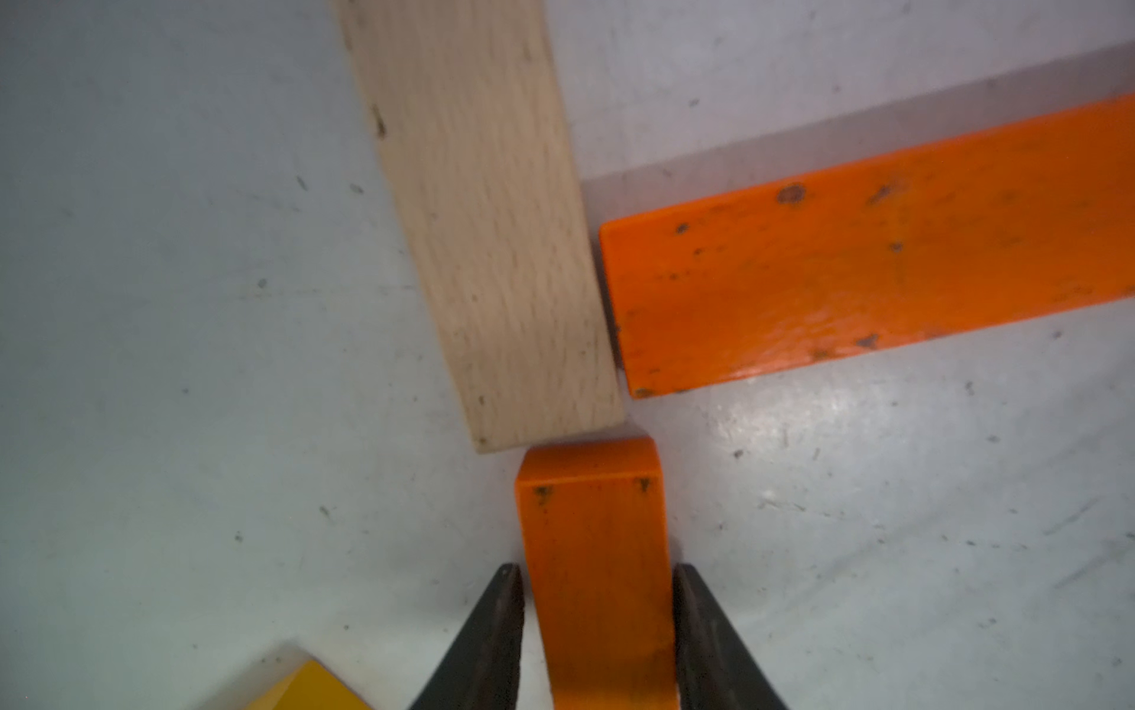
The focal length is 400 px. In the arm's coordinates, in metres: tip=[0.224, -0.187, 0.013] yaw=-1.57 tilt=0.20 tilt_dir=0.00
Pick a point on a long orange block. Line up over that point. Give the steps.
Long orange block: pixel (872, 257)
Where the gripper would land: (588, 582)
Offset right in the picture ≈ 0.045 m
Offset up in the picture ≈ 0.071 m
Picture right, in the arm's axes = (cos(yaw), sin(yaw)) = (cos(-1.57), sin(-1.57)) = (0.001, -1.000)
Picture up, in the arm's axes = (-sin(yaw), cos(yaw)) = (1.000, 0.001)
Move = offset right * picture right + offset up * picture up = 0.045 * (0.001, -1.000) + 0.071 * (1.000, 0.001) = (0.071, -0.045) m
Goal = tip + move = (0.224, -0.187) + (0.071, -0.045) = (0.295, -0.232) m
Distance to move = sqrt(0.071^2 + (-0.045)^2) = 0.084 m
Lined up already (within 0.02 m)? 0.084 >= 0.02, so no
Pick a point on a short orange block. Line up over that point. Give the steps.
Short orange block: pixel (593, 510)
Where the gripper would land: (588, 582)
Offset right in the picture ≈ 0.001 m
Offset up in the picture ≈ 0.027 m
Picture right, in the arm's axes = (cos(yaw), sin(yaw)) = (cos(-1.57), sin(-1.57)) = (0.001, -1.000)
Picture up, in the arm's axes = (-sin(yaw), cos(yaw)) = (1.000, 0.001)
Move = offset right * picture right + offset up * picture up = 0.001 * (0.001, -1.000) + 0.027 * (1.000, 0.001) = (0.027, -0.001) m
Goal = tip + move = (0.224, -0.187) + (0.027, -0.001) = (0.251, -0.188) m
Distance to move = sqrt(0.027^2 + (-0.001)^2) = 0.027 m
Lined up already (within 0.02 m)? 0.027 >= 0.02, so no
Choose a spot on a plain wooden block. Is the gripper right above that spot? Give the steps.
Plain wooden block: pixel (492, 234)
Where the gripper would land: (588, 582)
Offset right in the picture ≈ -0.015 m
Offset up in the picture ≈ 0.074 m
Picture right, in the arm's axes = (cos(yaw), sin(yaw)) = (cos(-1.57), sin(-1.57)) = (0.001, -1.000)
Picture up, in the arm's axes = (-sin(yaw), cos(yaw)) = (1.000, 0.001)
Move = offset right * picture right + offset up * picture up = -0.015 * (0.001, -1.000) + 0.074 * (1.000, 0.001) = (0.074, 0.015) m
Goal = tip + move = (0.224, -0.187) + (0.074, 0.015) = (0.298, -0.172) m
Distance to move = sqrt(0.074^2 + 0.015^2) = 0.076 m
Lined up (within 0.02 m)? 0.076 >= 0.02, so no
